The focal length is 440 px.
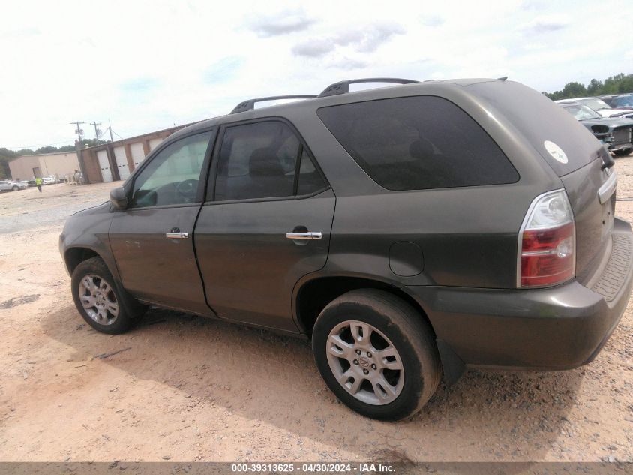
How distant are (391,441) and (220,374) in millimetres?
1445

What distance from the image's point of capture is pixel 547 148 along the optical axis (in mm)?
2192

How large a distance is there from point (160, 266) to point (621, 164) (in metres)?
11.4

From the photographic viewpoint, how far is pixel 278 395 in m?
2.97

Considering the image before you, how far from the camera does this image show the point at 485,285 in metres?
2.07

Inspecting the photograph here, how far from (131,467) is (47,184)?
7538cm

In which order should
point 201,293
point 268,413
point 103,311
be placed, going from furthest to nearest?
point 103,311 → point 201,293 → point 268,413

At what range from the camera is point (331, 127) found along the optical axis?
2.62 meters

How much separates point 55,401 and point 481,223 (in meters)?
3.19

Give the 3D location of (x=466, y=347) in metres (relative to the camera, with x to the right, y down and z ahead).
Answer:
(0.74, 0.54, 2.19)

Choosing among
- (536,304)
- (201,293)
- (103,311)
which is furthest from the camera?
(103,311)

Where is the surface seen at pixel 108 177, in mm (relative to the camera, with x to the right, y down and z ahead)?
(-21639, -6241, 46205)

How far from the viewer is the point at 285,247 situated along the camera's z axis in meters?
2.68

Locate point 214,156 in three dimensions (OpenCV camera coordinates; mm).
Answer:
(-745, -590, 3235)

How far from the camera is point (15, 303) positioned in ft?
18.2

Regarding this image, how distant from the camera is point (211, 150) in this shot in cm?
326

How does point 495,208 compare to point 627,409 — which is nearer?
point 495,208

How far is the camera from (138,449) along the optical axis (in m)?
2.61

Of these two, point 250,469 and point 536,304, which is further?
point 250,469

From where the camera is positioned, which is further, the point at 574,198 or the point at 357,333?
the point at 357,333

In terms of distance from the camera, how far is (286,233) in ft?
8.72

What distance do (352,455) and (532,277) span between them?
131 cm

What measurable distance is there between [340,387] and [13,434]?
7.20ft
